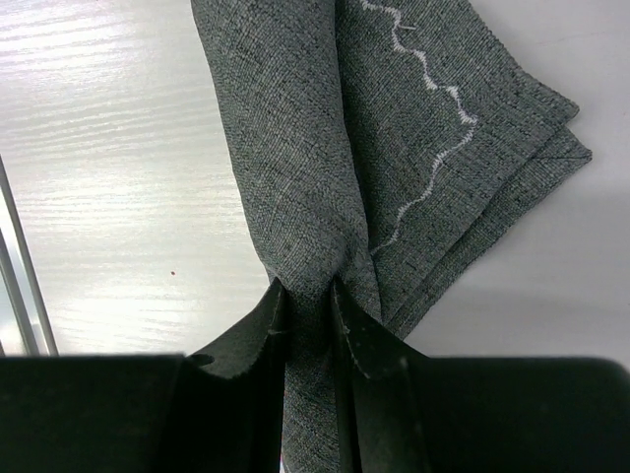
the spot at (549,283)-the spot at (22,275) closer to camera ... The spot at (549,283)
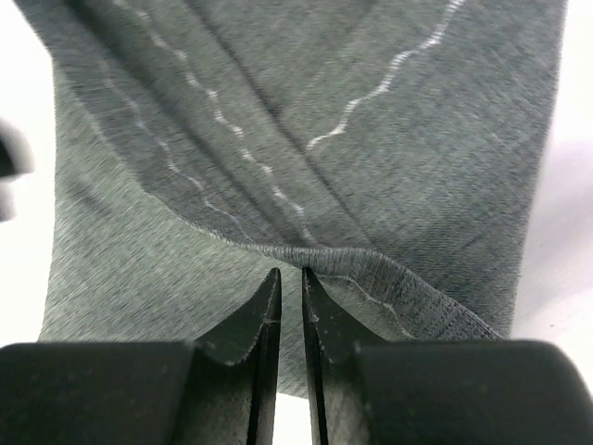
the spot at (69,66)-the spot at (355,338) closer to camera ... The spot at (355,338)
